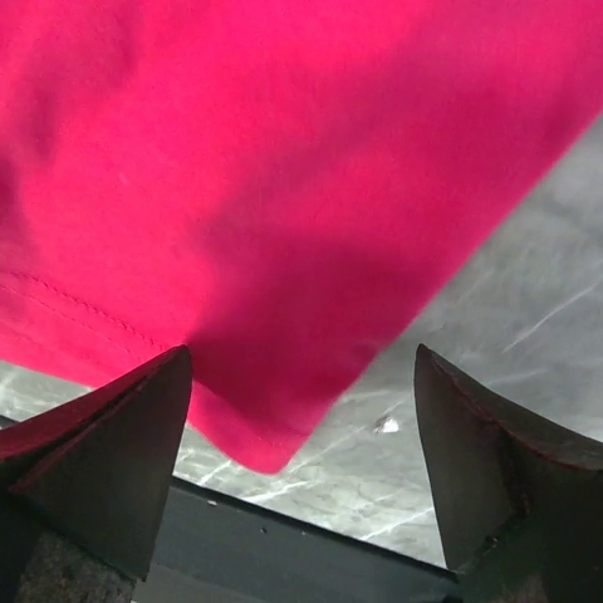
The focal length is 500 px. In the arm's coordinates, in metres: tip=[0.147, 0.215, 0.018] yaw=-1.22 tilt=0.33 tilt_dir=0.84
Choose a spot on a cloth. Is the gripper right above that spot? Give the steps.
Cloth: at (253, 181)
Spot straight below the gripper: (302, 353)
Offset right in the picture ≈ -0.011 m
Offset up in the picture ≈ 0.054 m
Picture right, in the arm's axes = (cos(yaw), sin(yaw)) = (cos(-1.22), sin(-1.22)) = (0.344, -0.939)
Picture up, in the arm's axes = (-sin(yaw), cos(yaw)) = (0.939, 0.344)
Move = offset right · picture right + offset up · picture up = -0.011 · (0.344, -0.939) + 0.054 · (0.939, 0.344) = (0.047, 0.029) m
Target = tip + move = (0.147, 0.215) + (0.047, 0.029) = (0.194, 0.244) m
Distance to move = √(0.047² + 0.029²) = 0.055 m
Lined up (within 0.02 m)? 0.055 ≥ 0.02, so no
